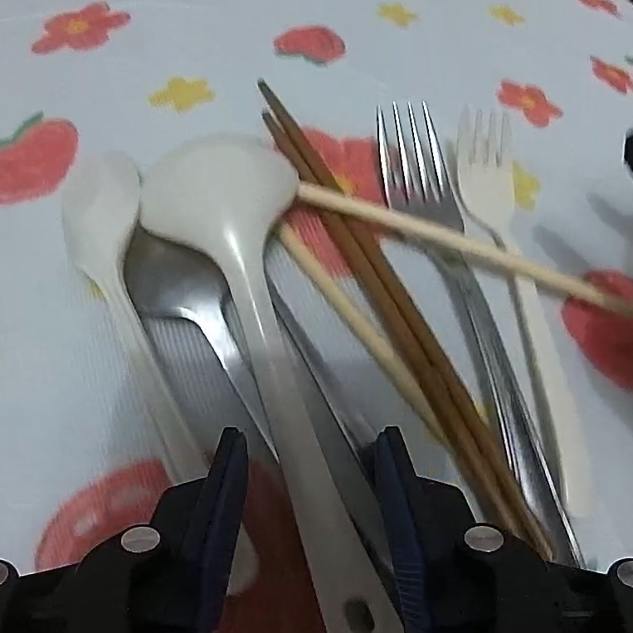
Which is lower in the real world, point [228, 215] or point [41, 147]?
Point [41, 147].
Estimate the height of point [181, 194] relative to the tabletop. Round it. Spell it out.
Two centimetres.
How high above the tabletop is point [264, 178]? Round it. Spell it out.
Two centimetres.
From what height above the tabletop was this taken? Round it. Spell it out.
Fourteen centimetres.
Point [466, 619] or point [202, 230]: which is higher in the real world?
Point [466, 619].
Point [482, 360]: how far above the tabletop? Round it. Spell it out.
Zero centimetres.
